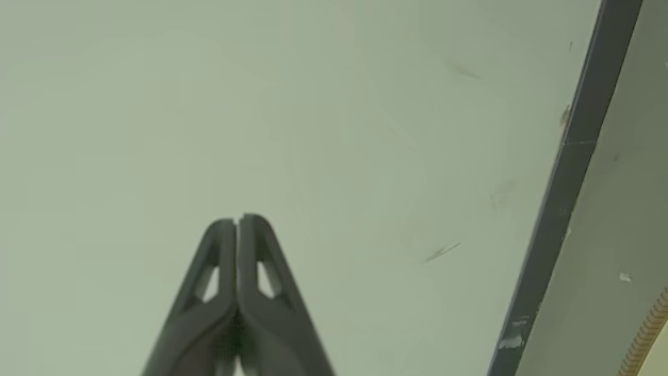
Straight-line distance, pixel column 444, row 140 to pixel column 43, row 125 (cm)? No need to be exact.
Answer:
The vector from pixel column 444, row 140 to pixel column 43, row 125 has a length of 43 cm.
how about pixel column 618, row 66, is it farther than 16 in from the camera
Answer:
Yes.
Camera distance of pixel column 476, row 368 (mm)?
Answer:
The range from the camera to pixel column 476, row 368 is 904 mm.
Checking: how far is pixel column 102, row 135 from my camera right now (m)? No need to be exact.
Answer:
Measured from the camera, pixel column 102, row 135 is 0.51 m away.
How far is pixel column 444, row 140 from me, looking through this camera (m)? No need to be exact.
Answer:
Pixel column 444, row 140 is at a depth of 0.64 m.
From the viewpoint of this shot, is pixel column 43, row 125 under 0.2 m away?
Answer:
No.
